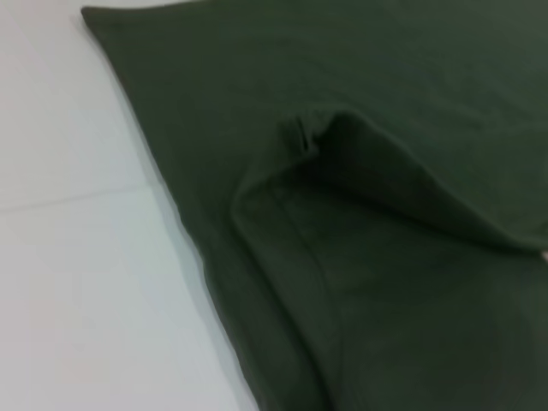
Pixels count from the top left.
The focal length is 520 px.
camera depth of the spot at pixel column 420, row 316 (centimetres) = 26.6
the spot at pixel column 165, row 139 distance to camera (centimetres) = 32.7
the spot at pixel column 530, row 307 depth (from camera) (centimetres) = 27.8
the spot at pixel column 151, row 52 rearward offset from the spot at pixel column 403, row 229 (centimetres) = 7.9
the spot at pixel column 372, row 26 depth (from camera) (centimetres) = 43.8
the spot at pixel column 392, row 174 z-depth (centimetres) = 27.4
